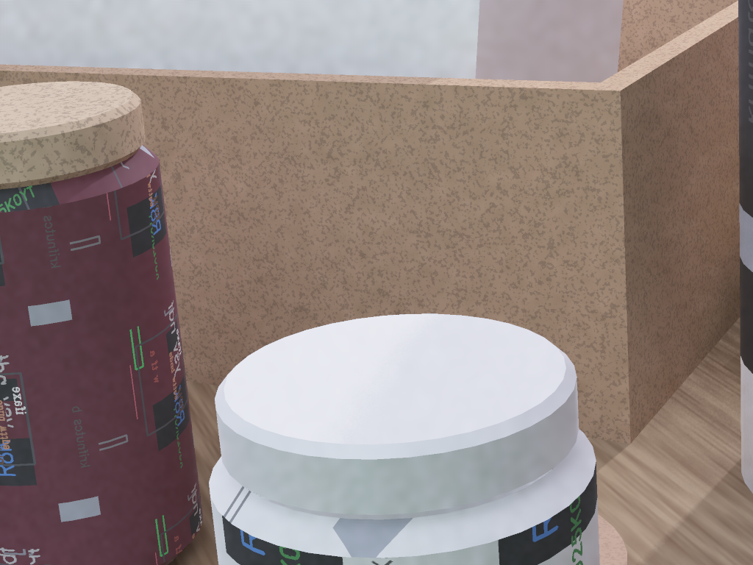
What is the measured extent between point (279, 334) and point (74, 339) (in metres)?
0.163

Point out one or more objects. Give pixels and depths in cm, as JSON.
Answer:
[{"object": "jar", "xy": [404, 449], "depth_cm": 28.7}]

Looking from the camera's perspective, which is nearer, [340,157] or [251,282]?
[340,157]

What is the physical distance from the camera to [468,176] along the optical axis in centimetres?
53.6

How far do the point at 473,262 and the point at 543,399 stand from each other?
246 mm

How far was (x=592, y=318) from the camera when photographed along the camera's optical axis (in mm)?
531

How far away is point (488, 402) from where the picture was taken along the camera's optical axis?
0.302 meters

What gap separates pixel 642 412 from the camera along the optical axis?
547 millimetres

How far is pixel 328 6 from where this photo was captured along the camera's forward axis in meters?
0.578

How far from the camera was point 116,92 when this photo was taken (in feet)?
1.516

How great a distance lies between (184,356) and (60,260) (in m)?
0.193

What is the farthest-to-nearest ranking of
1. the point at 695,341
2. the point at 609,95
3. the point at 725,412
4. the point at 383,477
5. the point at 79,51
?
the point at 79,51 > the point at 695,341 > the point at 725,412 > the point at 609,95 > the point at 383,477

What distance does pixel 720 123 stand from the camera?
597 millimetres

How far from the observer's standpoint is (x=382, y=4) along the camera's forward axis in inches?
22.35

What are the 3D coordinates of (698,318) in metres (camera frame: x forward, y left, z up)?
(0.594, -0.119, -0.013)

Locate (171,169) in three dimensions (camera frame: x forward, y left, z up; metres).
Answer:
(0.594, 0.075, 0.042)

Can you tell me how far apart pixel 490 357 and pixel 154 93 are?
0.295 metres

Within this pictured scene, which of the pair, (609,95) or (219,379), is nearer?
(609,95)
